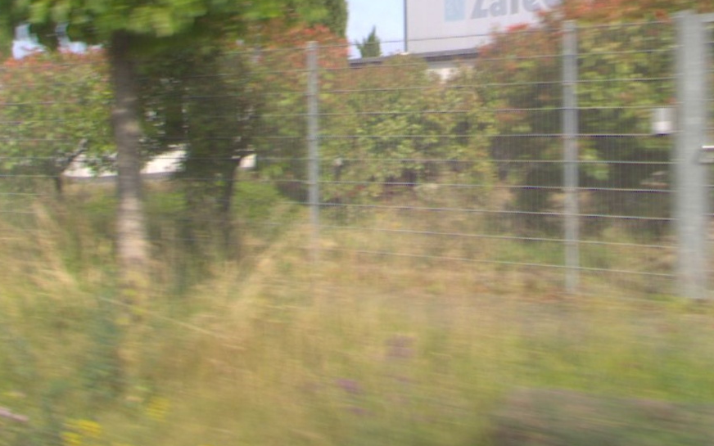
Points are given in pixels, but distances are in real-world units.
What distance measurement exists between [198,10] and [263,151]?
5.03m

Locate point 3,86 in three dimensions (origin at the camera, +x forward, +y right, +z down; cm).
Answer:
(1041, -441, -167)

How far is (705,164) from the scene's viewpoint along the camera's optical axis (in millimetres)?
5605

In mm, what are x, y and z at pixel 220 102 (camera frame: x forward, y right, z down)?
(8091, -1352, -1165)

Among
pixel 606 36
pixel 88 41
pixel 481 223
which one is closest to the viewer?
pixel 88 41

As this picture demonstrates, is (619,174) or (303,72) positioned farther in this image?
(303,72)

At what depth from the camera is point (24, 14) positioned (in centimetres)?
430

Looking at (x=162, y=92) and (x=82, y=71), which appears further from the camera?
(x=82, y=71)

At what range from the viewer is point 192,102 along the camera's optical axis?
929 cm

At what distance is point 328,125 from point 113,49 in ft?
14.2

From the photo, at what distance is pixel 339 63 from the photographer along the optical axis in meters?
8.70

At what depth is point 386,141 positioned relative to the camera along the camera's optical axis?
16532mm

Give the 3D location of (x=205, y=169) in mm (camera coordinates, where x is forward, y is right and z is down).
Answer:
(8399, -1538, -536)

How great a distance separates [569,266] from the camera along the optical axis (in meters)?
6.75

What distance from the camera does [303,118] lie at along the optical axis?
8.09m

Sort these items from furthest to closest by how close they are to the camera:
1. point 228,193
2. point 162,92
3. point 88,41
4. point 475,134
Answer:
1. point 475,134
2. point 228,193
3. point 162,92
4. point 88,41

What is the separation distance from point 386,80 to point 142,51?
11.9 metres

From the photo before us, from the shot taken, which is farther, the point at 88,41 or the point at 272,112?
the point at 272,112

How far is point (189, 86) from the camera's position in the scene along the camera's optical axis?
8249mm

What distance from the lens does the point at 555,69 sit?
7.24 metres

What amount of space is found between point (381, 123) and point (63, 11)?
40.3 feet

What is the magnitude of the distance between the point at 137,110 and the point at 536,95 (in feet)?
13.9

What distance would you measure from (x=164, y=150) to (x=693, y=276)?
18.8ft
